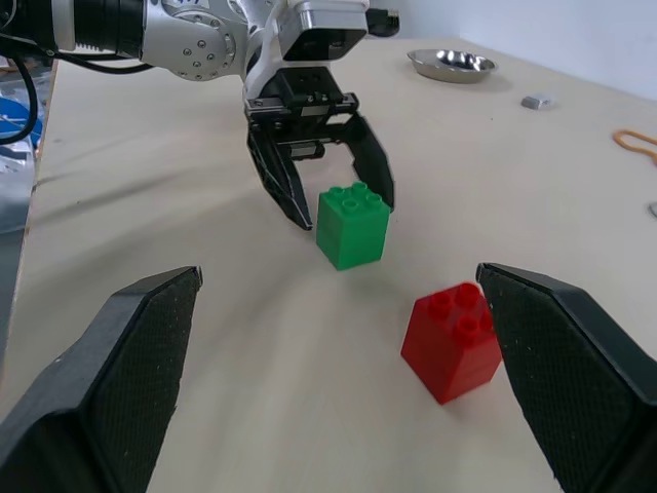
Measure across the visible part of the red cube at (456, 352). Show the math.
True size ≈ 4.7 cm
Endpoints: (428, 296), (474, 388)
Size in the image = √((474 - 428)² + (388 - 296)²) = 103 px
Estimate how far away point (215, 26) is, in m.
0.283
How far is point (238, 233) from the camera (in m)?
0.272
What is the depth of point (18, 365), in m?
0.183
